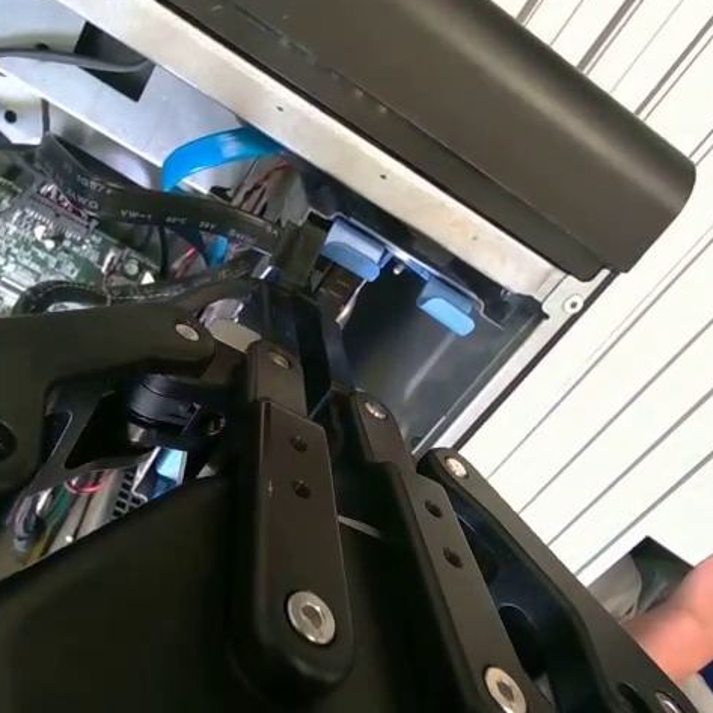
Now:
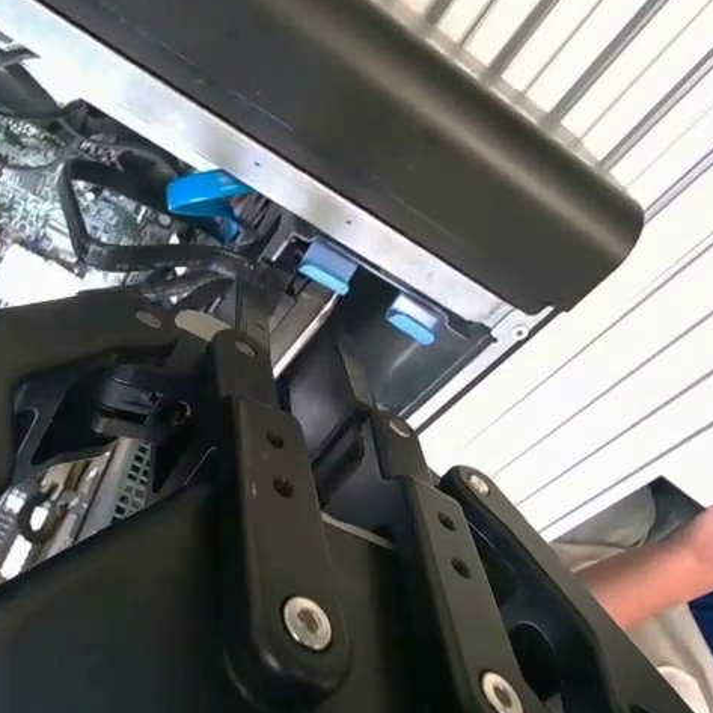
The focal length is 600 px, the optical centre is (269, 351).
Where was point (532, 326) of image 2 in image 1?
[587, 295]
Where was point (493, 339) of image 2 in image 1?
[544, 316]
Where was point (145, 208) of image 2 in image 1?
[111, 256]
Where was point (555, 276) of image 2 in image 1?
[610, 230]
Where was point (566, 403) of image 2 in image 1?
[559, 450]
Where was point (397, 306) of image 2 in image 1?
[427, 294]
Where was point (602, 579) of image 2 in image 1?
hidden
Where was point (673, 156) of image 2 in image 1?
hidden
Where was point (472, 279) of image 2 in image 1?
[519, 242]
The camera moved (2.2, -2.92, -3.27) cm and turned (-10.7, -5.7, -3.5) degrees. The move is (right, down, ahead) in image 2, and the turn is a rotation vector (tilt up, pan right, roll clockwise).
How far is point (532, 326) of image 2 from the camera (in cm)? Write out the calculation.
Same point in image 1: (587, 295)
Lens distortion: small
With the camera's turn undone = (587, 295) rotated by (10.7, 5.7, 3.5) degrees = (688, 195)
Shift in x = 688 - 532 = 156 px
Pixels from centre = 688 - 269 = 419 px
Depth = (focal length * move right - pixels from centre * move ahead) / shift = (600 * 2.2 - 419 * (-3.27)) / 156 = (1320 - (-1370.13)) / 156 = 2690.13 / 156 = 17.2 cm
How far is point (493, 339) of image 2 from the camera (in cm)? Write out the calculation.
Same point in image 1: (544, 316)
Lens distortion: small
With the camera's turn undone = (544, 316) rotated by (10.7, 5.7, 3.5) degrees = (634, 216)
Shift in x = 634 - 493 = 141 px
Pixels from centre = 634 - 269 = 365 px
Depth = (focal length * move right - pixels from centre * move ahead) / shift = (600 * 2.2 - 365 * (-3.27)) / 141 = (1320 - (-1193.55)) / 141 = 2513.55 / 141 = 17.8 cm
